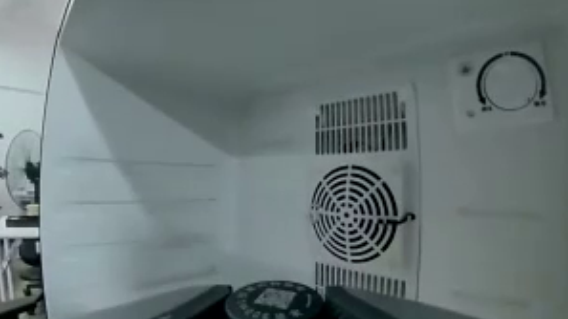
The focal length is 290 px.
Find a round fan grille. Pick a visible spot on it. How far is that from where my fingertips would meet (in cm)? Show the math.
Where the fingertips would meet: at (265, 280), depth ≈ 10.7 cm
Round fan grille: at (358, 209), depth ≈ 23.5 cm
Ahead = object depth − fingertip depth = 23.5 − 10.7 = 12.8 cm
Right of the fingertips ≈ 7.0 cm
Down from the fingertips ≈ 0.1 cm
Distance = √(ahead² + right² + down²) = √(12.8² + 7.0² + 0.1²) = 14.6 cm
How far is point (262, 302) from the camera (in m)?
0.093
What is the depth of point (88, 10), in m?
0.174
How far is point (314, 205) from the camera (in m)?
0.268
